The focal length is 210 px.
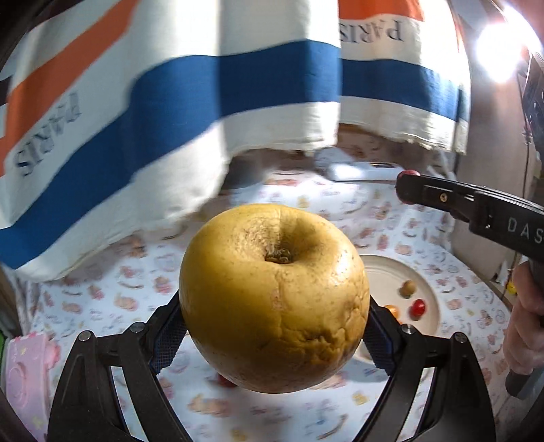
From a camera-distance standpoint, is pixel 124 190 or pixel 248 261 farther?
pixel 124 190

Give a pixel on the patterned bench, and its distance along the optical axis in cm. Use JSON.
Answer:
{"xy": [102, 299], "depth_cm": 25.0}

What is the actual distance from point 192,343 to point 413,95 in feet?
1.431

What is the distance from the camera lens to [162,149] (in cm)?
11.8

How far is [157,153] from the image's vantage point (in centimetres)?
11.8

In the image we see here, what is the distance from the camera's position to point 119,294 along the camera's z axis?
260mm

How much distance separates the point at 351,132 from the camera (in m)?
0.391

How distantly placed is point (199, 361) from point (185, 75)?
0.283 metres

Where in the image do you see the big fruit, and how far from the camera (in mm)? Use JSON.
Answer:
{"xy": [274, 292], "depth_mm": 59}

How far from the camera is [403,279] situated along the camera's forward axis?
28.9 cm

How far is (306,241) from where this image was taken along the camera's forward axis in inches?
3.10

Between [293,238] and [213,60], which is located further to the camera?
[213,60]

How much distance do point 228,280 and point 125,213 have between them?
0.170 metres

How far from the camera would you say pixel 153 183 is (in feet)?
0.418

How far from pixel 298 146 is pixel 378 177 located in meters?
0.171

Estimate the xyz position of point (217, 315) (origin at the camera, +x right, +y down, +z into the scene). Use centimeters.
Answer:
(-1.7, 2.8, 6.0)

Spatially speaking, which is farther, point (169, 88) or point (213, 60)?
point (213, 60)

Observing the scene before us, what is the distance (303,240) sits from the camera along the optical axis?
0.262ft

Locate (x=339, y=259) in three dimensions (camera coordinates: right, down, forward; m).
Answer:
(0.024, 0.012, 0.070)
